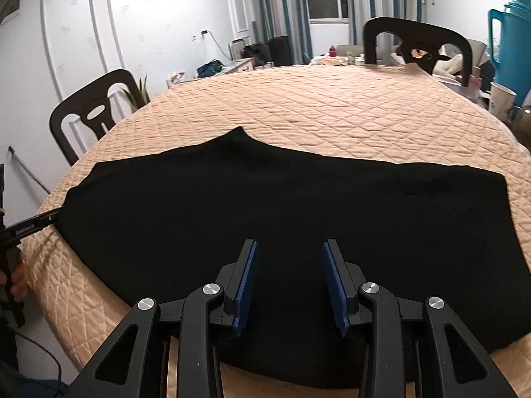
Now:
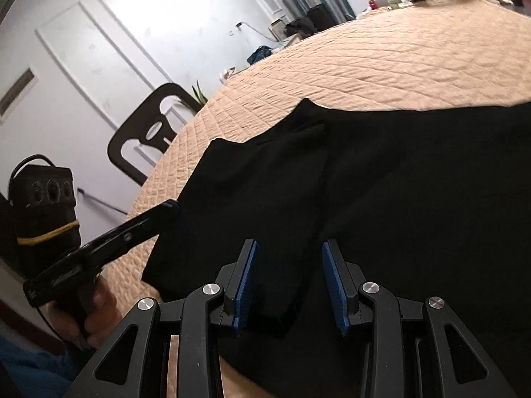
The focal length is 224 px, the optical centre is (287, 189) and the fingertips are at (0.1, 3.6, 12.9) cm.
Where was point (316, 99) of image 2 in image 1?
[248, 128]
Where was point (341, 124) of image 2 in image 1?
[261, 154]
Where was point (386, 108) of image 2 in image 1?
[300, 149]
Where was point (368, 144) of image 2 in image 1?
[278, 173]
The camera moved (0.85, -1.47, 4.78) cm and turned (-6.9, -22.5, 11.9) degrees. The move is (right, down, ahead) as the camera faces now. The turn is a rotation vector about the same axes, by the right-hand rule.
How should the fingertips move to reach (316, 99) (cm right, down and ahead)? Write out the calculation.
Same point in image 1: (248, 128)
Lens distortion: small
Corrected for the turn = (248, 128) rotated by (6.9, 22.5, -11.9) degrees = (322, 98)
Shift in x = 322 - 316 = 6 px, too small to triangulate
Estimated depth ≈ 26.0 cm
Right of the camera ≈ 3.5 cm
Down from the camera ≈ -11.2 cm
From the fingertips = (right, down, depth) - fingertips = (3.5, -11.2, 26.0) - (0.1, 3.6, 12.9) = (3.4, -14.8, 13.1) cm
Would closing now pinch that exact spot? no
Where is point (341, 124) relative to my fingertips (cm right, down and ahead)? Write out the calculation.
Same point in image 1: (261, 154)
Lens distortion: small
Corrected for the turn = (261, 154) rotated by (6.9, 22.5, -11.9) degrees = (340, 121)
Shift in y = 121 - 124 = -3 px, too small to triangulate
Estimated depth ≈ 17.5 cm
Right of the camera ≈ 4.4 cm
Down from the camera ≈ -5.3 cm
From the fingertips = (right, down, depth) - fingertips = (4.4, -5.3, 17.5) - (0.1, 3.6, 12.9) = (4.3, -8.9, 4.6) cm
Would closing now pinch that exact spot? no
